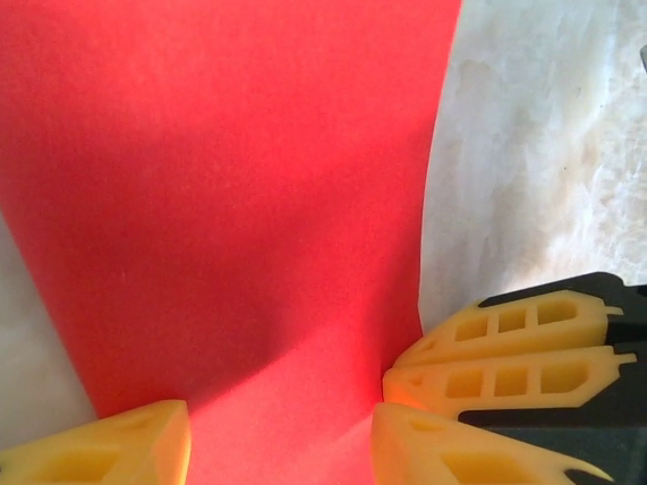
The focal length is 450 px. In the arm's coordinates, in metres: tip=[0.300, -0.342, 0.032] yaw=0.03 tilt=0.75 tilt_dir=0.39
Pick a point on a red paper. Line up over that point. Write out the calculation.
Red paper: at (228, 188)
Spot straight below the gripper: (236, 393)
Offset right in the picture ~ -0.003 m
Offset up in the picture ~ 0.048 m
Picture right, in the arm's axes = (cos(yaw), sin(yaw)) = (cos(0.03), sin(0.03)) = (1.000, 0.030)
Picture up, in the arm's axes = (-sin(yaw), cos(yaw)) = (-0.030, 1.000)
Move = offset right * picture right + offset up * picture up = -0.003 * (1.000, 0.030) + 0.048 * (-0.030, 1.000) = (-0.004, 0.048) m
Goal = tip + move = (0.300, -0.342) + (-0.004, 0.048) = (0.296, -0.294) m
Distance to move = sqrt((-0.004)**2 + 0.048**2) = 0.048 m
Lined up already (within 0.02 m)? 0.048 >= 0.02, so no
